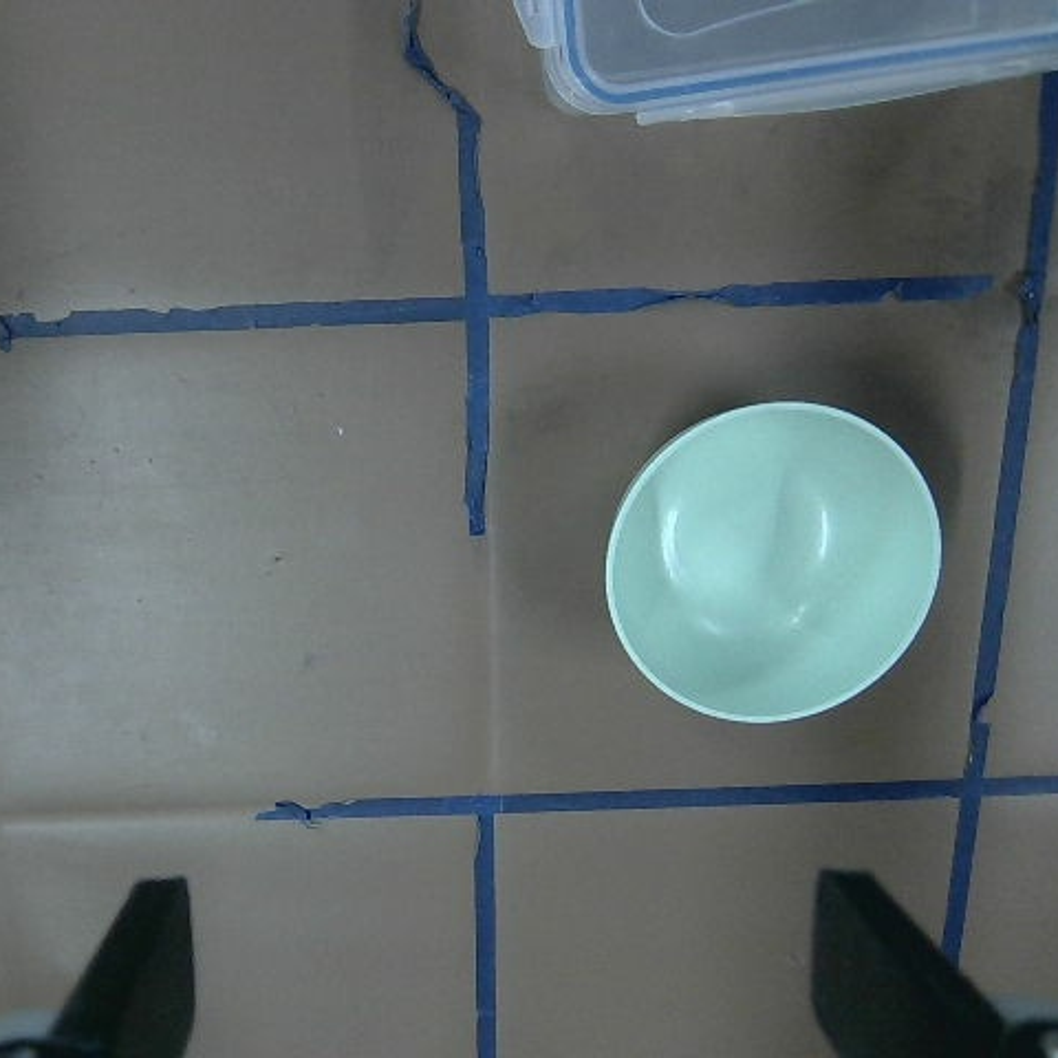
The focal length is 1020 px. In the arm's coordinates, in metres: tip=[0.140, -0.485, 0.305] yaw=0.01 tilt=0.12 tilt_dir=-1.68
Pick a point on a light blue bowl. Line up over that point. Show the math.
Light blue bowl: pixel (776, 538)
Going straight down, the gripper lands at: (458, 516)
Offset right in the picture: about 0.143 m
Offset up in the picture: about -0.011 m
Picture right, in the arm's axes = (cos(yaw), sin(yaw)) = (cos(0.01), sin(0.01)) = (1.000, 0.010)
Picture up, in the arm's axes = (-sin(yaw), cos(yaw)) = (-0.010, 1.000)
Move = offset right * picture right + offset up * picture up = 0.143 * (1.000, 0.010) + (-0.011) * (-0.010, 1.000) = (0.143, -0.010) m
New position = tip + move = (0.140, -0.485) + (0.143, -0.010) = (0.283, -0.495) m
Distance to move = sqrt(0.143^2 + (-0.010)^2) = 0.143 m
Lined up before the move (within 0.02 m)? 0.143 >= 0.02, so no
